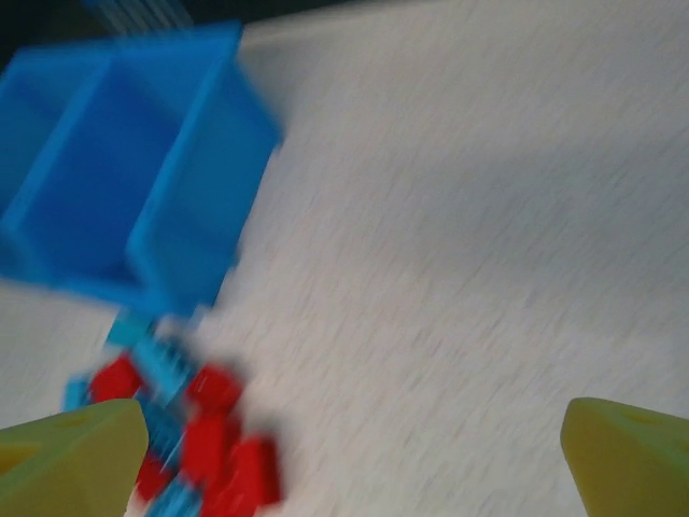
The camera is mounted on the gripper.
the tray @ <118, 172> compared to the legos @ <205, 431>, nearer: legos
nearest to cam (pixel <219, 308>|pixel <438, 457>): pixel <438, 457>
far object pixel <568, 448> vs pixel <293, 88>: pixel <293, 88>
